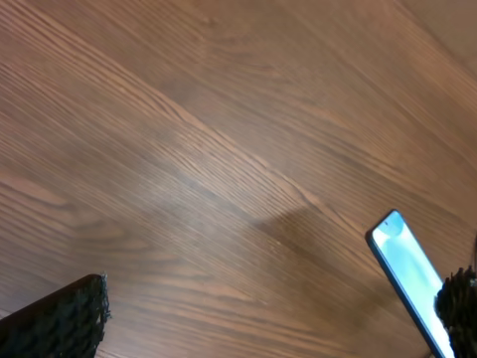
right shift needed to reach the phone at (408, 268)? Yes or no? yes
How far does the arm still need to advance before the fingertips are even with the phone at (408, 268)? Close to 16.0 cm.
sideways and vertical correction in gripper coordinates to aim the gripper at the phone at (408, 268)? The gripper should go 13.1 cm right and 13.2 cm down.
